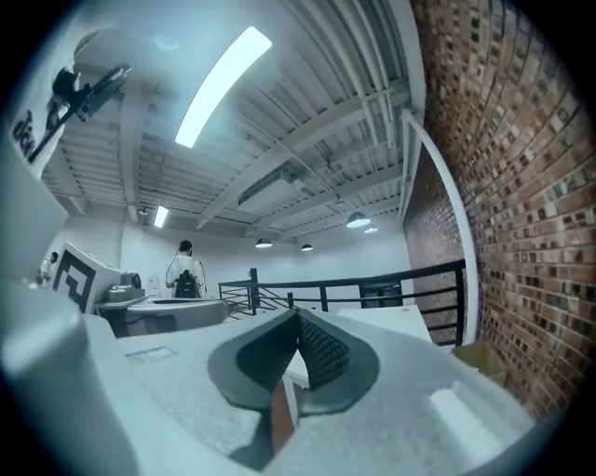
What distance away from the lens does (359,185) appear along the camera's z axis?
3033 mm

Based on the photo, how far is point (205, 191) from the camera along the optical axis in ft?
9.019

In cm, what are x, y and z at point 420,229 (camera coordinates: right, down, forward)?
(275.3, -20.8, 260.8)

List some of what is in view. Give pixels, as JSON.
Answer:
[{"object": "person", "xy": [186, 270]}]

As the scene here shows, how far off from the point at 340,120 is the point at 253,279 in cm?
423.9

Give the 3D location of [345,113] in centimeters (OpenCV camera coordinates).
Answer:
(54.0, -144.4, 126.4)

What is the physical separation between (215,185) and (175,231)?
2.375 meters

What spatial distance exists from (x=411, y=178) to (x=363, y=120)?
61.71 inches

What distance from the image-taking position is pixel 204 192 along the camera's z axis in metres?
2.796

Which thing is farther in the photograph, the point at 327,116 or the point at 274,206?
the point at 274,206

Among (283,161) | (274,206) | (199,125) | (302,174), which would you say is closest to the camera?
(199,125)

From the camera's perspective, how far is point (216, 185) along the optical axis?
265.5 cm

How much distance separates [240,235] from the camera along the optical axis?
17.263 ft

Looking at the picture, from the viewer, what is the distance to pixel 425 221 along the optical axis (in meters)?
2.146

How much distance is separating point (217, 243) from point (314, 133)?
456.6cm

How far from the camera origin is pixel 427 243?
220.7 cm

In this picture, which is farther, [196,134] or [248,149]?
[248,149]

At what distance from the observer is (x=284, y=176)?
2394 millimetres
